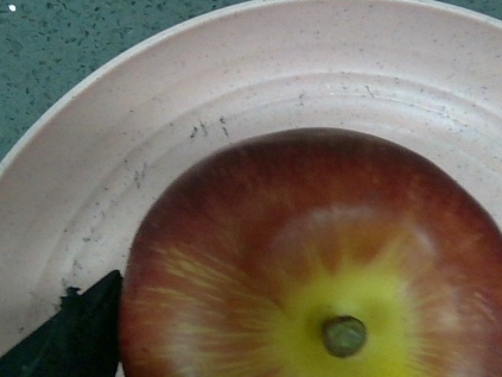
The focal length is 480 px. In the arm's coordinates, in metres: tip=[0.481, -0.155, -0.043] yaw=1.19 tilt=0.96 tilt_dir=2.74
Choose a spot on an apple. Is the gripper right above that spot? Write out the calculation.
Apple: pixel (331, 315)
Where the gripper would land: (319, 287)
Gap right in the image ~ -0.002 m
Gap up in the image ~ -0.012 m
Image right, in the arm's axes = (cos(yaw), sin(yaw)) = (cos(1.19), sin(1.19)) = (0.372, 0.928)
Image up, in the arm's axes = (-sin(yaw), cos(yaw)) = (-0.928, 0.372)
Move = gap right * image right + gap up * image up = -0.002 * (0.372, 0.928) + (-0.012) * (-0.928, 0.372) = (0.010, -0.006) m
New position = tip + move = (0.481, -0.155) + (0.010, -0.006) = (0.491, -0.161) m
Distance to move = sqrt(0.010**2 + (-0.006)**2) = 0.012 m
Lined up (within 0.02 m)? 0.012 < 0.02, so yes
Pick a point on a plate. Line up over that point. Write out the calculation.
Plate: pixel (367, 53)
Where the gripper would land: (319, 287)
Gap right in the image ~ 0.020 m
Gap up in the image ~ 0.081 m
Image right, in the arm's axes = (cos(yaw), sin(yaw)) = (cos(1.19), sin(1.19)) = (0.372, 0.928)
Image up, in the arm's axes = (-sin(yaw), cos(yaw)) = (-0.928, 0.372)
Move = gap right * image right + gap up * image up = 0.020 * (0.372, 0.928) + 0.081 * (-0.928, 0.372) = (-0.068, 0.049) m
New position = tip + move = (0.481, -0.155) + (-0.068, 0.049) = (0.413, -0.106) m
Distance to move = sqrt((-0.068)**2 + 0.049**2) = 0.084 m
Lined up before moving (within 0.02 m)? 0.084 >= 0.02, so no
